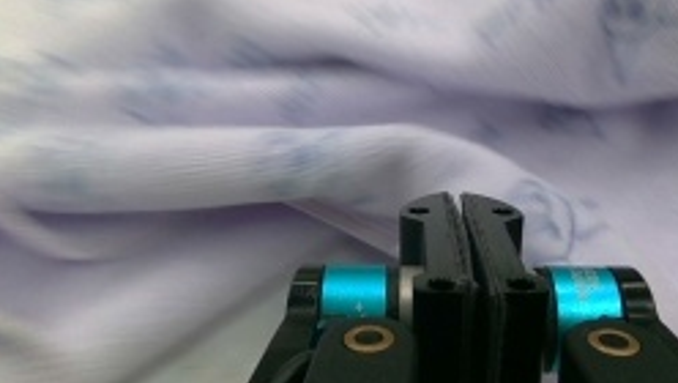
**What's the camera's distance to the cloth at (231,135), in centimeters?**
17.7 cm.

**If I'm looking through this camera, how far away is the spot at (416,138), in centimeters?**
16.3 cm.

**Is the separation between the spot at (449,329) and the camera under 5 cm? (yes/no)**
No.

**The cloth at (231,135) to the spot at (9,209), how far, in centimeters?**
6.5 cm.

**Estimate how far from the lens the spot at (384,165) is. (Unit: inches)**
6.4 in.

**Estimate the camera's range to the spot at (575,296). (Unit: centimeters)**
8.0 cm.

